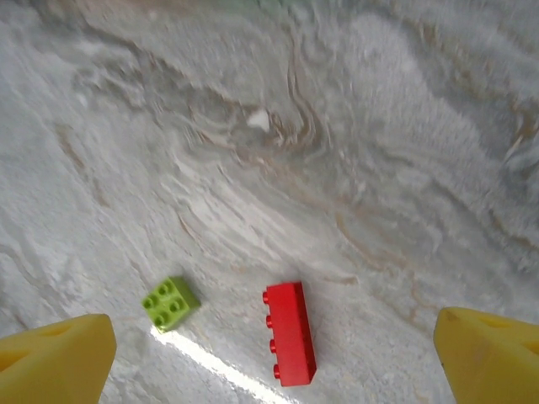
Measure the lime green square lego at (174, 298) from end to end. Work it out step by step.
True span: about 3.8 cm
Endpoints: (151, 320), (189, 286)
Span in the image = sqrt((189 - 151)^2 + (320 - 286)^2) = 51 px
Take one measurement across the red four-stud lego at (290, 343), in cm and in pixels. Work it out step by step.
True span: about 6.4 cm
Endpoints: (282, 283), (297, 385)
Span in the image = sqrt((297 - 282)^2 + (385 - 283)^2) = 103 px
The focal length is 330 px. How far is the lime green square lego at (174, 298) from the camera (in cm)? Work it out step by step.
Depth = focal length * true span / span in the image = 330 * 3.8 / 51 = 24.6 cm
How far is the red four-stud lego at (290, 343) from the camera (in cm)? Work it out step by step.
Depth = focal length * true span / span in the image = 330 * 6.4 / 103 = 20.5 cm
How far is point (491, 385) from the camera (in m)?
0.072
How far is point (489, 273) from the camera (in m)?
0.218
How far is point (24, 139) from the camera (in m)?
0.355
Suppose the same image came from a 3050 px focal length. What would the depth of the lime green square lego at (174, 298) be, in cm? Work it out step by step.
Depth = focal length * true span / span in the image = 3050 * 3.8 / 51 = 227.3 cm
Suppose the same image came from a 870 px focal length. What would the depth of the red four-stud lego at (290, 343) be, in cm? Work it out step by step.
Depth = focal length * true span / span in the image = 870 * 6.4 / 103 = 54.1 cm
